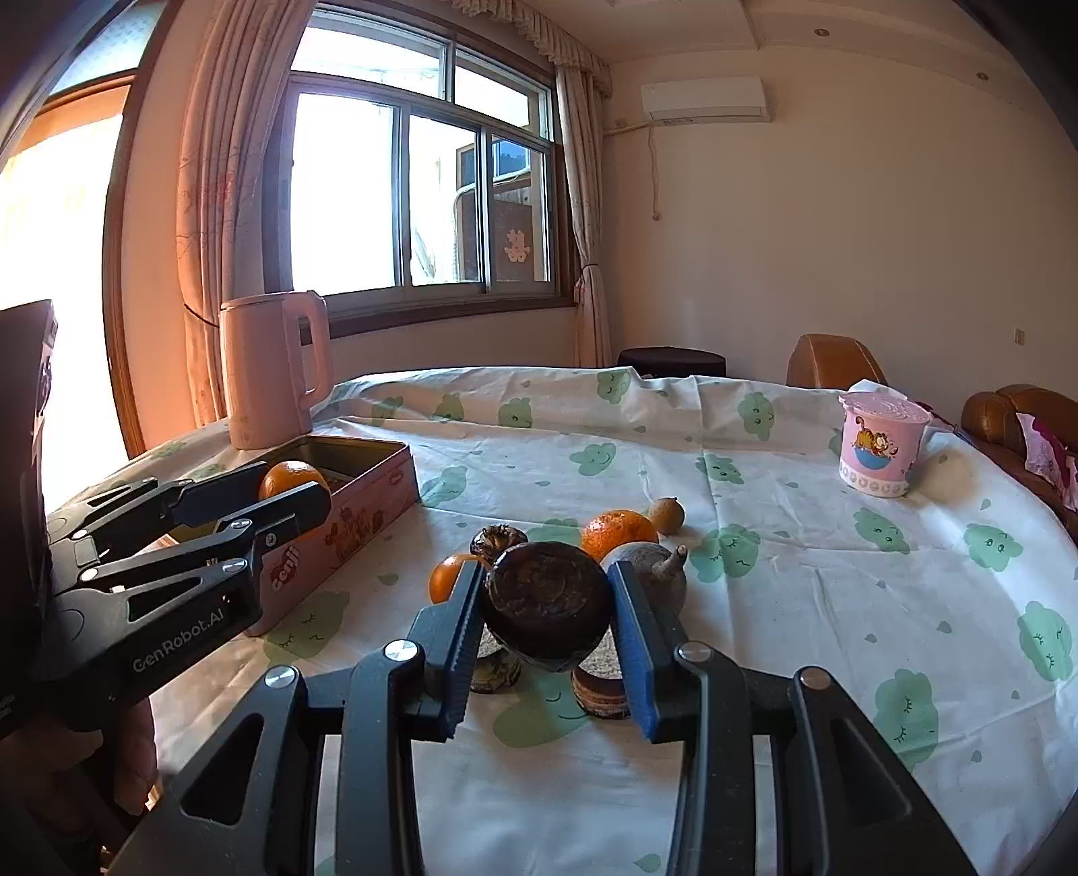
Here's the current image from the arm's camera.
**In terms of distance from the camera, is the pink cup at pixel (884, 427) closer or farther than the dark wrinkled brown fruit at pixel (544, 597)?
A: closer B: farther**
B

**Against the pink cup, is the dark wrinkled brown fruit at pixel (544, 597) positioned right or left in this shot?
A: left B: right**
A

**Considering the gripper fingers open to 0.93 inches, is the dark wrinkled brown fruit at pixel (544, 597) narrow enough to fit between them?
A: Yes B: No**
B

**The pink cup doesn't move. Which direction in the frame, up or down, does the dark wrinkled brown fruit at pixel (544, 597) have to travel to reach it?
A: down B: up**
B

